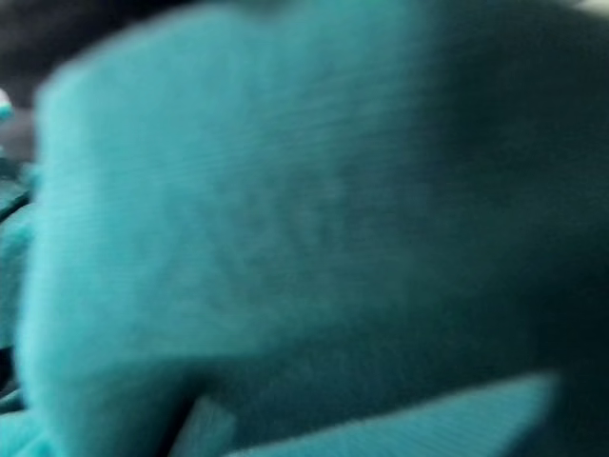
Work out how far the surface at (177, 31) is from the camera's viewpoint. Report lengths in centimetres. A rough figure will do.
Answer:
4 cm
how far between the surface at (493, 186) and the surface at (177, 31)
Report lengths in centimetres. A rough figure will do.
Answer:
6 cm
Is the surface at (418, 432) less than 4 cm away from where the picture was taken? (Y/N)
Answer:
N
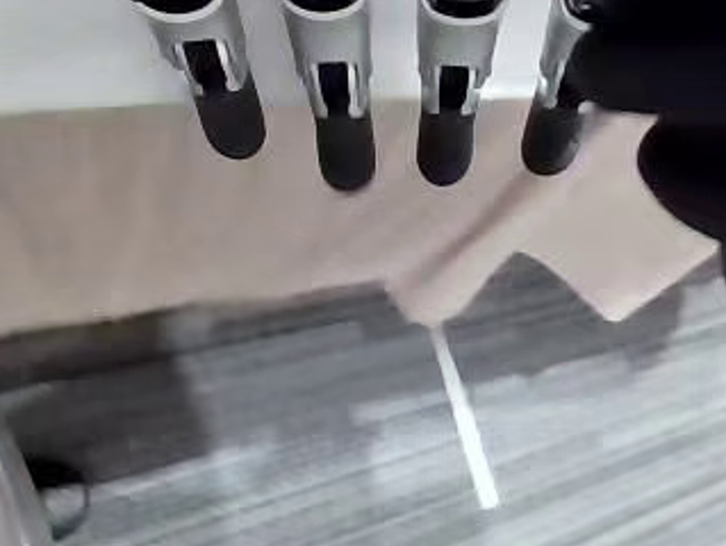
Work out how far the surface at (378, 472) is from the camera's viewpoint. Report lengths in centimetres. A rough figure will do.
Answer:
67 cm
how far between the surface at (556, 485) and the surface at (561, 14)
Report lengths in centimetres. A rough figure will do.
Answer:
69 cm
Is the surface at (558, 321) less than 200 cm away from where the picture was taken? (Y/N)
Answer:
Y
